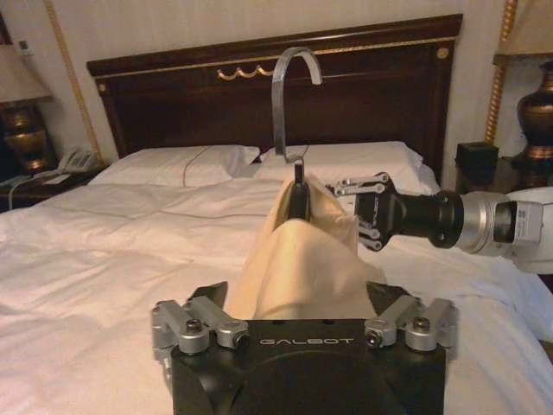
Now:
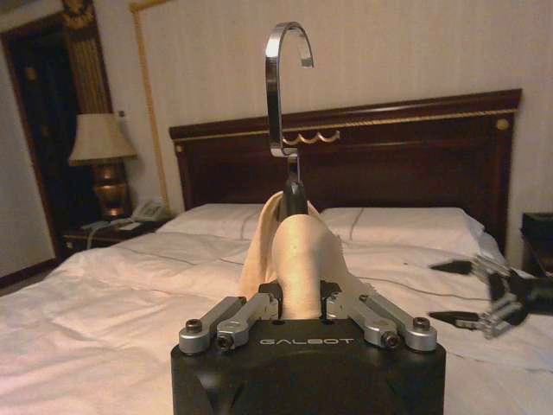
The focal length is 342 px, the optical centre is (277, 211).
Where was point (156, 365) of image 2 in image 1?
[101, 332]
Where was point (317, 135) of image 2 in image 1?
[257, 68]
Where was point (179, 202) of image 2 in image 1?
[111, 149]
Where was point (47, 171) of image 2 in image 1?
out of view
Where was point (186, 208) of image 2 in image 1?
[120, 156]
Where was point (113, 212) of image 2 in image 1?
[35, 164]
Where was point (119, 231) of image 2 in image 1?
[46, 185]
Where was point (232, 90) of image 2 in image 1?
[157, 15]
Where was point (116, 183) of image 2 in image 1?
[32, 131]
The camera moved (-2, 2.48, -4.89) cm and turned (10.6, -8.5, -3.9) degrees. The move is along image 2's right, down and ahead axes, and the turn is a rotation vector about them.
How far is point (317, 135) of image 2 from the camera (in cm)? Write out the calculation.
In image 1: (257, 68)
Lens distortion: small
Corrected for the turn = (257, 68) rotated by (-10.6, 8.5, 3.9) degrees = (315, 138)
Shift in y = 138 - 135 = 3 px, too small to triangulate
Depth by eye ~ 189.1 cm
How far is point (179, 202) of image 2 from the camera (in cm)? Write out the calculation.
In image 1: (111, 149)
Lens distortion: small
Corrected for the turn = (111, 149) rotated by (-10.6, 8.5, 3.9) degrees = (174, 206)
Shift in x = 174 - 179 = -5 px, too small to triangulate
Depth by eye ~ 250.9 cm
